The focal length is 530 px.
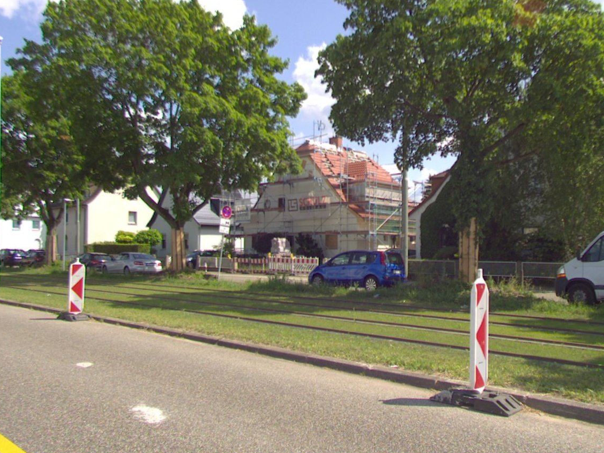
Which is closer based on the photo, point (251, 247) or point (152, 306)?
point (152, 306)

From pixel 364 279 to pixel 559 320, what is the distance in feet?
27.6

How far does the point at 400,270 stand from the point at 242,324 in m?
9.24

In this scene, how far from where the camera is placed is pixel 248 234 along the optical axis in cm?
4559

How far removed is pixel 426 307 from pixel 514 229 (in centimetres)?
1232

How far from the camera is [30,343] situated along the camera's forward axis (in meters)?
8.78

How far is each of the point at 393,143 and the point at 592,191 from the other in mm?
10106

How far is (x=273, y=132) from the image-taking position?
29.7 meters

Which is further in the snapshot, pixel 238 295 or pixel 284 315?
pixel 238 295

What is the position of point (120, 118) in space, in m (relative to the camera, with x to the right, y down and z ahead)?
(-8.50, -4.92, 25.88)

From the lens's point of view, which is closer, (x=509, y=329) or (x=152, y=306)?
(x=509, y=329)

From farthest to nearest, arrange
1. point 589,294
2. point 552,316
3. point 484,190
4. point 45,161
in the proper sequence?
point 45,161 → point 484,190 → point 589,294 → point 552,316

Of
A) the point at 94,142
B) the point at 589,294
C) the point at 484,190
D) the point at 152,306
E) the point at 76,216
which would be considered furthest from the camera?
the point at 76,216

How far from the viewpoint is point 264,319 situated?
12012mm

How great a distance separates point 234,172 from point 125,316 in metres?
20.0

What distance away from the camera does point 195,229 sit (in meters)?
51.2

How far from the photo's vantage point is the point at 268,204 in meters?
44.2

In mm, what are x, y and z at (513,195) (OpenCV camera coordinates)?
(9304, -1323, 22741)

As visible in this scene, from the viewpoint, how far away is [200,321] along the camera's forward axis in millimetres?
11461

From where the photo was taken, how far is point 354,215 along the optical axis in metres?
37.2

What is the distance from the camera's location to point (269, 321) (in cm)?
1164

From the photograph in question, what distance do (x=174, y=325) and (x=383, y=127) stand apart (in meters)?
12.1

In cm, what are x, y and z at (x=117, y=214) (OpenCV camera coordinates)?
(-2171, -132, 6481)
